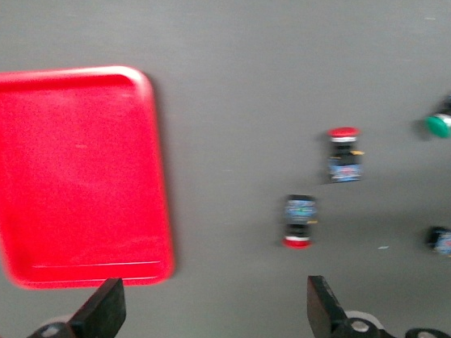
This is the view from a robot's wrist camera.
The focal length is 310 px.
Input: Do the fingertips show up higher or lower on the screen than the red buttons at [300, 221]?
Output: The fingertips are lower in the picture.
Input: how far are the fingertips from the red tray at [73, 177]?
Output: Around 0.406 m to the red tray at [73, 177].
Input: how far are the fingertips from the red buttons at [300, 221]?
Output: Around 0.321 m to the red buttons at [300, 221].
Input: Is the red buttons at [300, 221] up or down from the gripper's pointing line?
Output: Shift down.
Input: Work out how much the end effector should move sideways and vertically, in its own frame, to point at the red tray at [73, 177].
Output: Shift 0.244 m left and 0.038 m up.
